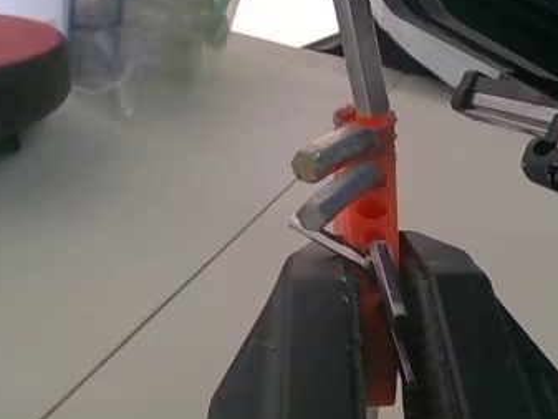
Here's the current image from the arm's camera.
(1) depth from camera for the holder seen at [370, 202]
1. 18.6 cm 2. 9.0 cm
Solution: 2
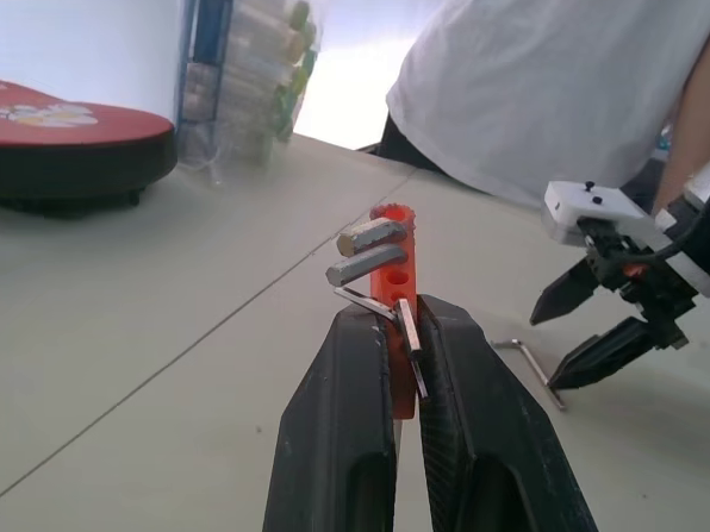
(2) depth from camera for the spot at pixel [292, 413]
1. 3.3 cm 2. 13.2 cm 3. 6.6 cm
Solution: 3
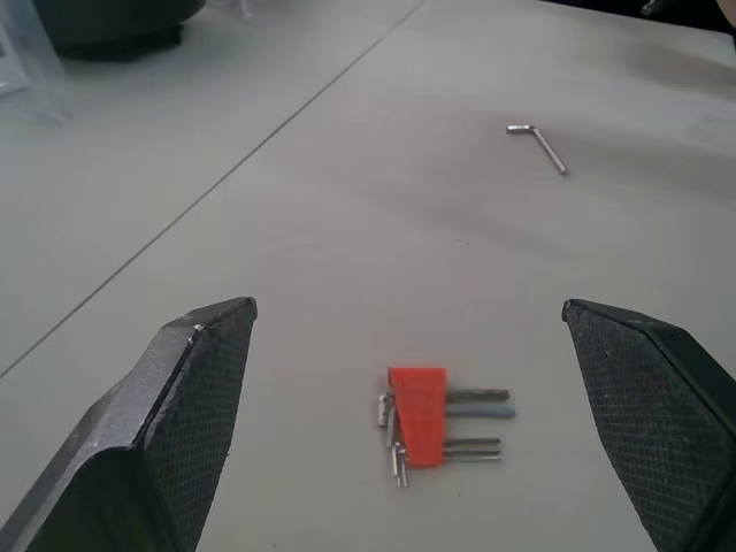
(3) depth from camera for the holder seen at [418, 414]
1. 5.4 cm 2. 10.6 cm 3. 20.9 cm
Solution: 3
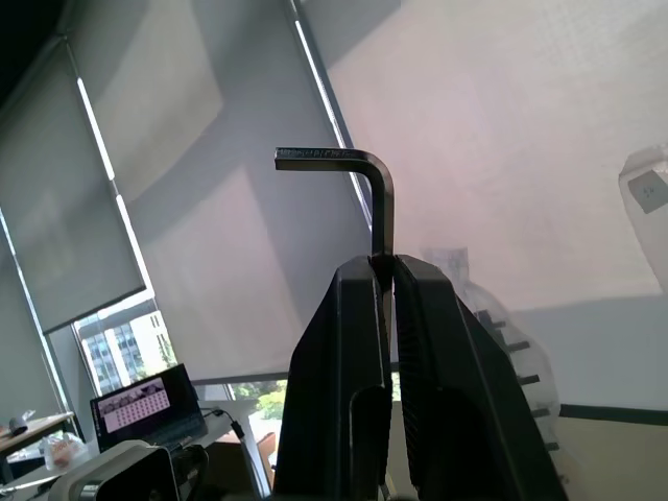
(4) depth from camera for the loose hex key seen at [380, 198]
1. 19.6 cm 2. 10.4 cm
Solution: 2
